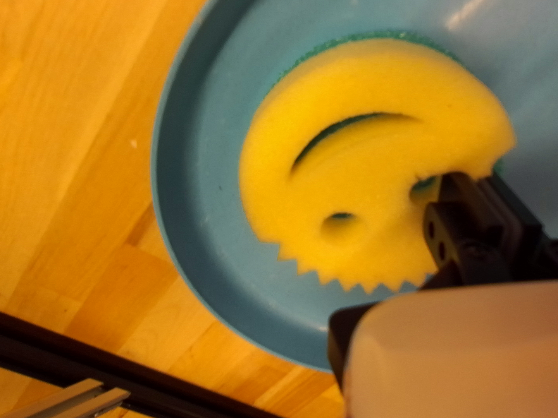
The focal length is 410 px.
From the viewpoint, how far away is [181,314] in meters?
0.256

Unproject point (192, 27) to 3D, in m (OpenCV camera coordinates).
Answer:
(-0.028, -0.059, 0.135)

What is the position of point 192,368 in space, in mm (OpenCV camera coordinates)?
(-59, 109, 287)

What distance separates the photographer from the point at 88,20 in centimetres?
16.0

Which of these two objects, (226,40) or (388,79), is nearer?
(388,79)

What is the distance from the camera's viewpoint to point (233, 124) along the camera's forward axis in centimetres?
18.0

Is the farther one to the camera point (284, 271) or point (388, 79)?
point (284, 271)

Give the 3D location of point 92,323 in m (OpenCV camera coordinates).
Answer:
(-0.114, 0.071, 0.260)

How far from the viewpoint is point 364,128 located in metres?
0.138

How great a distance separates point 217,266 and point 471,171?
0.445ft

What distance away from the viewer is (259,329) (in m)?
0.235

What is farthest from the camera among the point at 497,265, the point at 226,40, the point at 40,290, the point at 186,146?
the point at 40,290

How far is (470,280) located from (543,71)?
0.118 meters

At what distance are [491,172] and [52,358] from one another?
26.0cm

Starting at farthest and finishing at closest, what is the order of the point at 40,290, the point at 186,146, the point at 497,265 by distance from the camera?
the point at 40,290
the point at 186,146
the point at 497,265

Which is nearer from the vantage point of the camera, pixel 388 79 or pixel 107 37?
pixel 388 79

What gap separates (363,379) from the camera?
0.067 meters

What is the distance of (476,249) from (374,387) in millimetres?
62

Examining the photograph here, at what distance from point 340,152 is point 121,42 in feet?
0.321

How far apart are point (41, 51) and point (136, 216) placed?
8.3 centimetres

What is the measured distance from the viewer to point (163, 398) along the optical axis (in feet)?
0.917

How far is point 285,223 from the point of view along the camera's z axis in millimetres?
159

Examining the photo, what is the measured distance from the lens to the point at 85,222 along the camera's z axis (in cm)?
21.6
